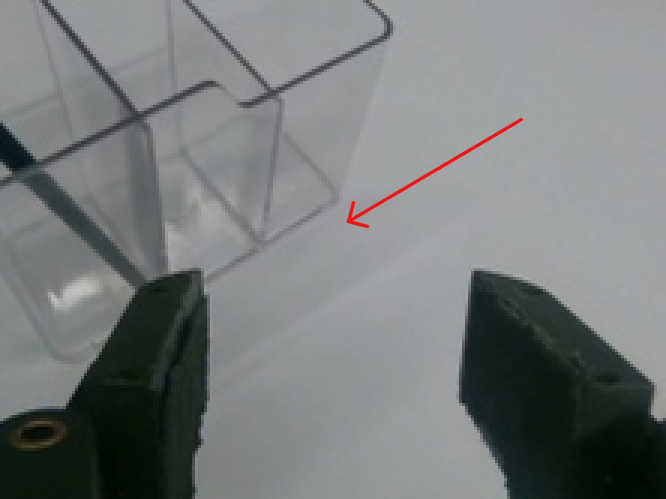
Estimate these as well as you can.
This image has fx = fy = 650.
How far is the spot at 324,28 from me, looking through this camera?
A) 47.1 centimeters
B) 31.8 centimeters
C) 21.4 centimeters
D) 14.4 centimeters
C)

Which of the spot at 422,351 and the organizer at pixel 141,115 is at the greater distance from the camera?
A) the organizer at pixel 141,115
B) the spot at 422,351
B)

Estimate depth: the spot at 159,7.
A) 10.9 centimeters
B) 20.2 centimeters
B)

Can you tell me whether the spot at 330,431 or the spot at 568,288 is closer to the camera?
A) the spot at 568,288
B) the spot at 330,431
B)

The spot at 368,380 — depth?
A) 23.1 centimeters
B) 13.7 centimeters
A)

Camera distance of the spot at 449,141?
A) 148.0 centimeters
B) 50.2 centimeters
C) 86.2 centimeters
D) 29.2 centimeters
D)

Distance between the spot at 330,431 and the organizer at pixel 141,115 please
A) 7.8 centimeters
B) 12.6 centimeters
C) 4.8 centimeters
B)

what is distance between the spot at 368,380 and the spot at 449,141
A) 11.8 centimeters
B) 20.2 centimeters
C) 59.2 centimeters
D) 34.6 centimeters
A)

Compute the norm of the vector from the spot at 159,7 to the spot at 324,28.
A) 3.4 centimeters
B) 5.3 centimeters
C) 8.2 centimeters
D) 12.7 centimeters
B)

